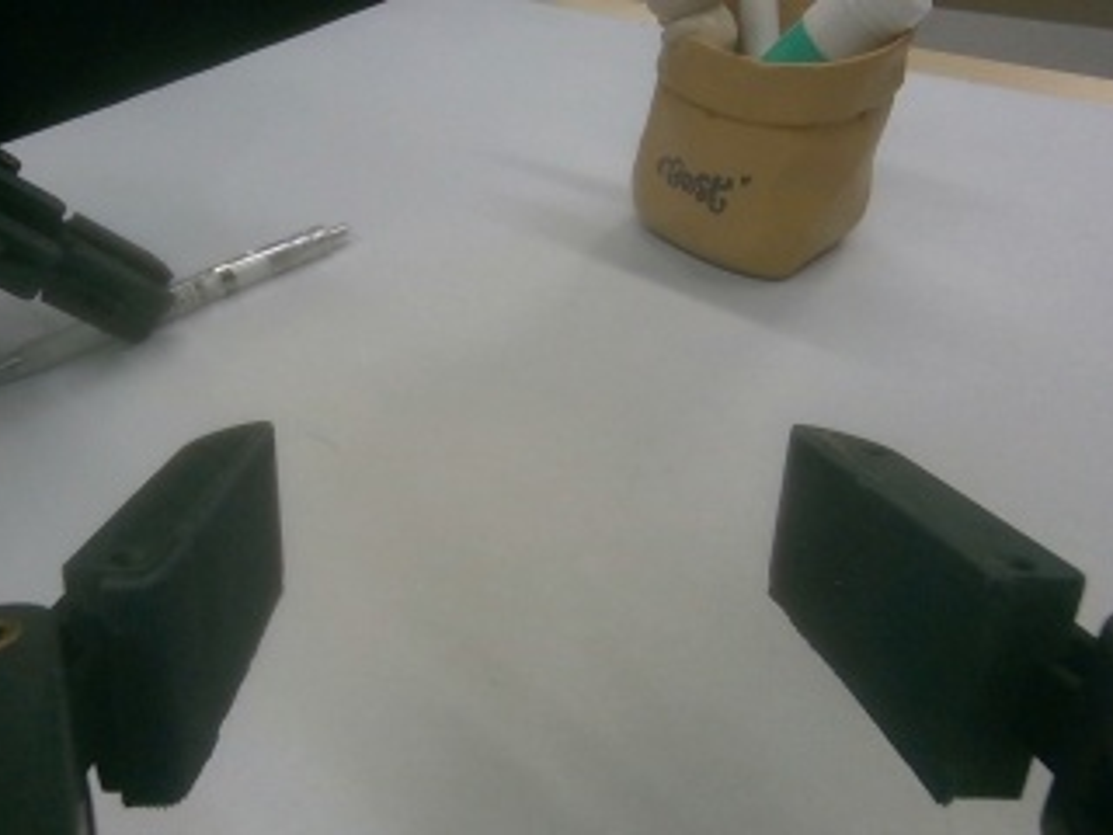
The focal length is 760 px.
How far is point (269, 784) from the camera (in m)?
0.162
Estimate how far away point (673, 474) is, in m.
0.214
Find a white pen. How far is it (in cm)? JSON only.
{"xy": [220, 280], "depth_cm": 30.2}
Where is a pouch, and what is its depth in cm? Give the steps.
Location: (753, 165)
Opposite edges: (651, 112), (870, 165)
Span in pixels = sqrt((870 - 651)**2 + (165 - 112)**2) = 225 px
Real span ~ 7.6 cm
Depth = focal length * real span / span in pixels = 760 * 7.6 / 225 = 25.7 cm
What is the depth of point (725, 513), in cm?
20.3
